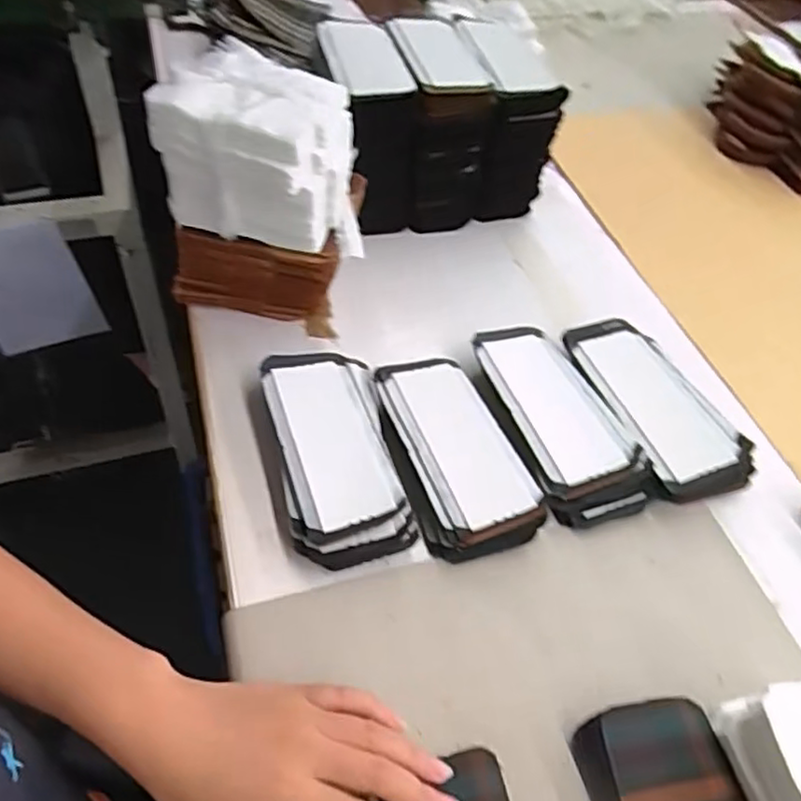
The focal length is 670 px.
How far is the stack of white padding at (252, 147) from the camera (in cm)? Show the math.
Opposite edges: (231, 37), (231, 239)
Real span: about 16.1 cm
Span in the image = 239 - 37 = 202 px
Depth = focal length * real span / span in the image = 670 * 16.1 / 202 = 53.4 cm
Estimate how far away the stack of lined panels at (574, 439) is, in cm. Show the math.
Opposite edges: (510, 327), (620, 517)
Real span: about 17.8 cm
Span in the image = sqrt((620 - 510)^2 + (517 - 327)^2) = 220 px
Depth = focal length * real span / span in the image = 670 * 17.8 / 220 = 54.2 cm
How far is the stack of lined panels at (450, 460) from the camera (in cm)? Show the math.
Opposite edges: (420, 360), (496, 553)
Real span: about 15.9 cm
Span in the image = sqrt((496 - 420)^2 + (553 - 360)^2) = 207 px
Depth = focal length * real span / span in the image = 670 * 15.9 / 207 = 51.5 cm
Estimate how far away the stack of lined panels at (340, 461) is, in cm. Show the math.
Opposite edges: (300, 354), (363, 563)
Real span: about 16.5 cm
Span in the image = sqrt((363 - 300)^2 + (563 - 354)^2) = 218 px
Depth = focal length * real span / span in the image = 670 * 16.5 / 218 = 50.7 cm
